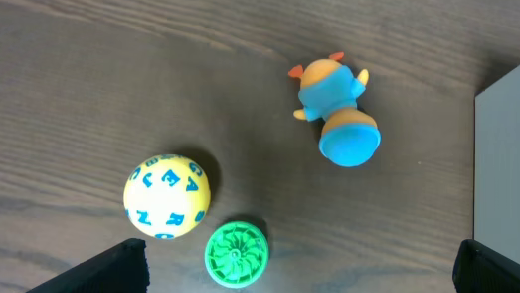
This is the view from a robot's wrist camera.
- To reach the yellow lettered ball from the image centre, should the gripper move towards or away from the image's right edge?
= away from
- From the camera's view, if the gripper moved a little rightward, would the space between it and the green disc get larger or smaller?
= larger
- In the camera's view, which way, left or right, should the green disc be pushed to move it away from the gripper?
= left
- If objects in the photo were listed from top to bottom, which of the yellow lettered ball or the green disc would come earlier?
= the yellow lettered ball
